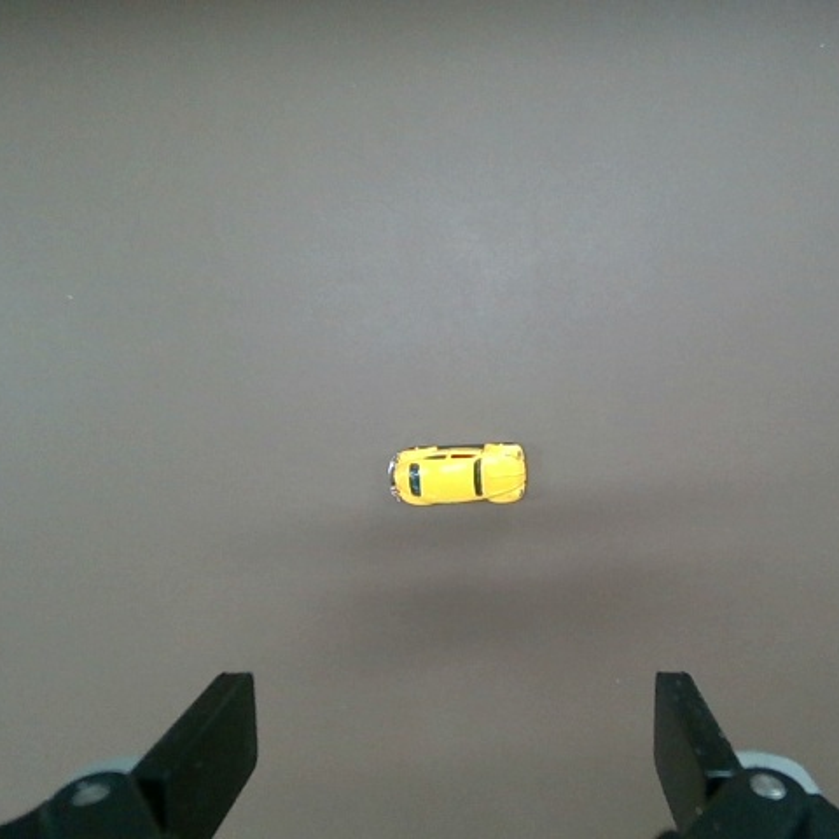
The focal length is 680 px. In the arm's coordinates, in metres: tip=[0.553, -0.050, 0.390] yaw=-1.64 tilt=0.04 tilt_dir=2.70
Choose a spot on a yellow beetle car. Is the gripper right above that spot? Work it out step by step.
Yellow beetle car: pixel (485, 471)
Where the gripper would land: (494, 444)
Error right in the image ~ -0.008 m
Error up in the image ~ -0.019 m
Image right, in the arm's axes = (cos(yaw), sin(yaw)) = (cos(-1.64), sin(-1.64)) = (-0.069, -0.998)
Image up, in the arm's axes = (-sin(yaw), cos(yaw)) = (0.998, -0.069)
Move = error right * image right + error up * image up = -0.008 * (-0.069, -0.998) + (-0.019) * (0.998, -0.069) = (-0.018, 0.009) m
New position = tip + move = (0.553, -0.050) + (-0.018, 0.009) = (0.535, -0.041) m
Length of the move = sqrt((-0.018)**2 + 0.009**2) = 0.02012 m
Lined up (within 0.02 m)? 0.02012 >= 0.02, so no
